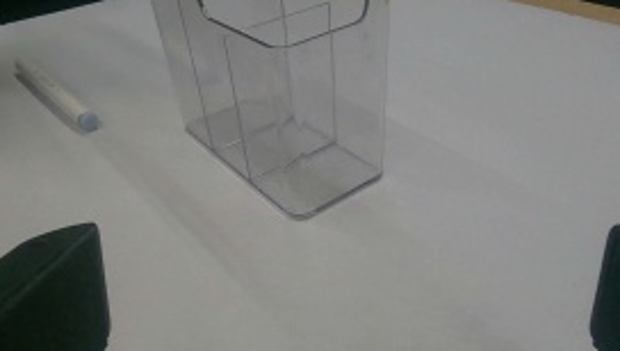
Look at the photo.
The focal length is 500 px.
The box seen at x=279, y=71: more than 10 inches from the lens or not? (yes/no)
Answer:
No
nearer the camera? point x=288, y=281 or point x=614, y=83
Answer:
Point x=288, y=281
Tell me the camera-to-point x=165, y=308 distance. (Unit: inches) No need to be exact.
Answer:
8 inches
